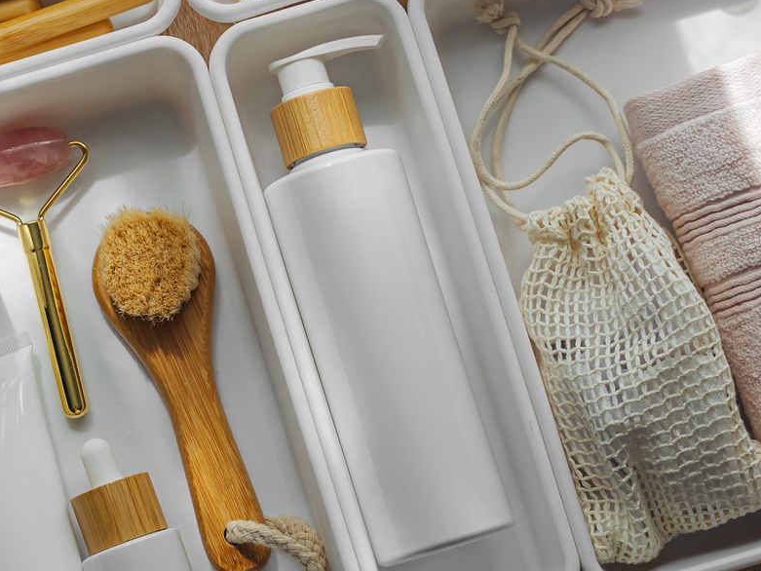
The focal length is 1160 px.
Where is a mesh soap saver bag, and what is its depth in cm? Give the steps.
Location: (624, 332)
Edge pixels: (499, 3), (684, 527)
Span in pixels = √((684 - 499)² + (527 - 3)²) = 556 px
True span ≈ 18.5 cm
Depth = focal length × true span / span in pixels = 1160 × 18.5 / 556 = 38.6 cm
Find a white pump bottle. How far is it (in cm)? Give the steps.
Location: (377, 321)
Edge pixels: (298, 55), (440, 549)
Span in pixels = √((440 - 298)² + (549 - 55)²) = 514 px
True span ≈ 16.9 cm
Depth = focal length × true span / span in pixels = 1160 × 16.9 / 514 = 38.1 cm
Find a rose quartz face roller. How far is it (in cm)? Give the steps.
Location: (34, 236)
Edge pixels: (7, 131), (76, 418)
Span in pixels = √((76 - 7)² + (418 - 131)²) = 295 px
True span ≈ 10.6 cm
Depth = focal length × true span / span in pixels = 1160 × 10.6 / 295 = 41.7 cm
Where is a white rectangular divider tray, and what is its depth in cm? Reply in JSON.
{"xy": [127, 167], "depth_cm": 43.4}
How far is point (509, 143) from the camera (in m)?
0.426
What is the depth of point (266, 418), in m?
0.418
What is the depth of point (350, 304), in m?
0.381
